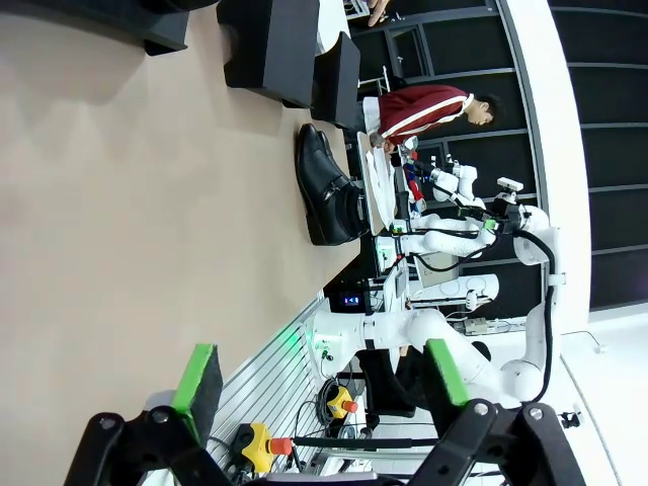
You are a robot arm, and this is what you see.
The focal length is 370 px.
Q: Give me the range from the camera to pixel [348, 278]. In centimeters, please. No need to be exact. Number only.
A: 226
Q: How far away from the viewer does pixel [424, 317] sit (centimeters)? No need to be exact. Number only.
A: 98
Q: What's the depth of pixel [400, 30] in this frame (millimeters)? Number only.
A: 4697
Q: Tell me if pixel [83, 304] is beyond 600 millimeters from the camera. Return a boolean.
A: False
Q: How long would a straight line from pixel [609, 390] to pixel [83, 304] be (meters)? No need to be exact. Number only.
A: 4.44
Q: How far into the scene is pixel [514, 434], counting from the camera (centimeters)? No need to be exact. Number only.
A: 9
